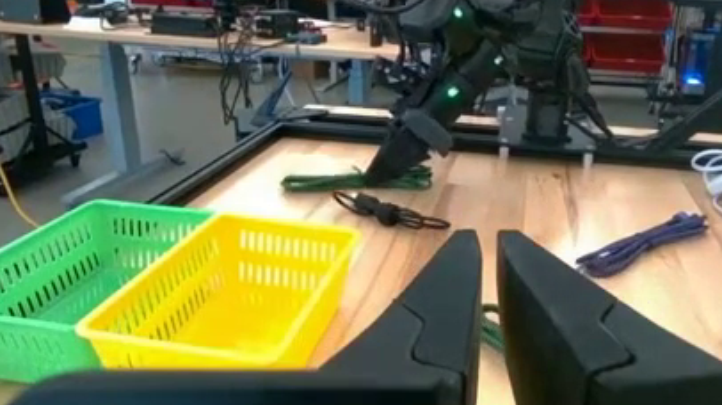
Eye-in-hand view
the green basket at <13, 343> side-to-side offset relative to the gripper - left: 25.5 cm
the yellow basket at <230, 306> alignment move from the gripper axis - left: 16.8 cm, down: 19.5 cm
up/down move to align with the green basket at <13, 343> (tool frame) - down: 15.5 cm
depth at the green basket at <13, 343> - 32.6 cm
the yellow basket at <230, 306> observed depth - 43.2 cm
